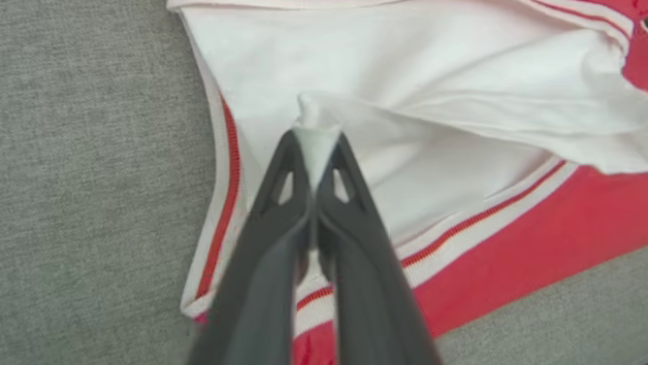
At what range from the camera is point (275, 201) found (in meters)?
0.087

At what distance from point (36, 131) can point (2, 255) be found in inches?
1.57

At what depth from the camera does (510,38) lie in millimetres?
176

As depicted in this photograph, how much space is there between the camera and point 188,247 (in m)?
0.164

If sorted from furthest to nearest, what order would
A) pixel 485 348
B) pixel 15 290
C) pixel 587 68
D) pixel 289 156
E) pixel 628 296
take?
pixel 628 296 → pixel 485 348 → pixel 587 68 → pixel 15 290 → pixel 289 156

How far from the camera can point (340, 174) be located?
92 millimetres

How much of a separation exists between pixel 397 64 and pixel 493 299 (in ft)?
0.337

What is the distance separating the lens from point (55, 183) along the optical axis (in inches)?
5.88

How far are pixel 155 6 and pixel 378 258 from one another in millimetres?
130

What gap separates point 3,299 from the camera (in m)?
0.146

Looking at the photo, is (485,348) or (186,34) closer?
(186,34)

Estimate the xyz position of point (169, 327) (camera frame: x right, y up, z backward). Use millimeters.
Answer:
(-52, -48, -163)

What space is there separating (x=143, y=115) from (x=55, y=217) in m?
0.043

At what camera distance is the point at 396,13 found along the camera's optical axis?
0.173 meters

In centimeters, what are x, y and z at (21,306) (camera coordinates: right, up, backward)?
(-9.4, -3.9, -14.8)

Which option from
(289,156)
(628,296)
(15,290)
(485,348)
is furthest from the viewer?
(628,296)

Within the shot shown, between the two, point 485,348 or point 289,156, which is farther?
point 485,348

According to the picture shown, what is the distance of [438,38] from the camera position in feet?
0.556

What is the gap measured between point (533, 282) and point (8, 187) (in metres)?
0.199

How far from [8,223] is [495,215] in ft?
0.562

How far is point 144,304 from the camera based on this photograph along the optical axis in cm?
16.0

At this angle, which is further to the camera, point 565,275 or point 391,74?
point 565,275

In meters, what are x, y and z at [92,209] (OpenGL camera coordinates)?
(-0.075, -0.009, -0.153)
